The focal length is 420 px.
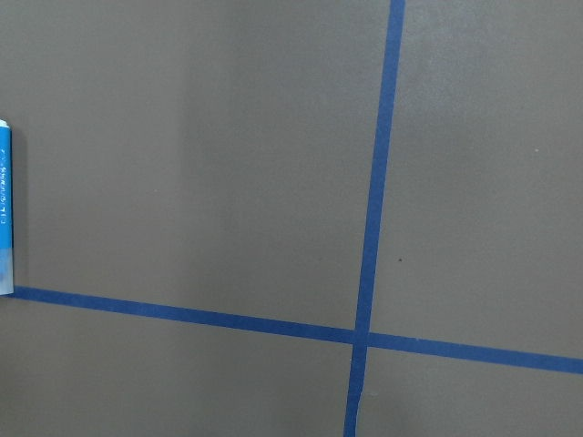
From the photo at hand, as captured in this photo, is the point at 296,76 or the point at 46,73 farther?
the point at 46,73

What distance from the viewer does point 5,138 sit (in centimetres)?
32.1

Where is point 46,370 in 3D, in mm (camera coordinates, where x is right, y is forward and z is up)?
(-191, 325, -120)

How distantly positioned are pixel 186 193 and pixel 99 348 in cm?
13.6

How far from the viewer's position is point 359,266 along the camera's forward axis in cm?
29.6

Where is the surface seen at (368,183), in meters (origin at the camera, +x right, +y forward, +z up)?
(0.054, 0.295, 0.024)

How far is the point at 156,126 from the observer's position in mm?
315

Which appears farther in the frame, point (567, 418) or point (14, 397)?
point (14, 397)

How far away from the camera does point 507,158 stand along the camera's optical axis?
0.28 metres

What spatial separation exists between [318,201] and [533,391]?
0.19m

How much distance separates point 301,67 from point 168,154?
0.12m

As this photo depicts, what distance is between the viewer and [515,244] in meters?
0.28

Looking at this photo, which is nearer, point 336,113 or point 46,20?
point 336,113

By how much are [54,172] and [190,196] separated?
11.2 centimetres

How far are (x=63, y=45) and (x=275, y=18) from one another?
0.548ft

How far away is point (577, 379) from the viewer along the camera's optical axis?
10.93 inches

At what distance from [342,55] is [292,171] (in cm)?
8.9

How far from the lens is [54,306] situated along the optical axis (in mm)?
325

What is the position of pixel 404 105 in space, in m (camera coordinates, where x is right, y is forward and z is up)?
(0.078, 0.292, 0.078)

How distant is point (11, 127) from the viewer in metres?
0.33

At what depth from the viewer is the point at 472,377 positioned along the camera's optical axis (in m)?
0.29
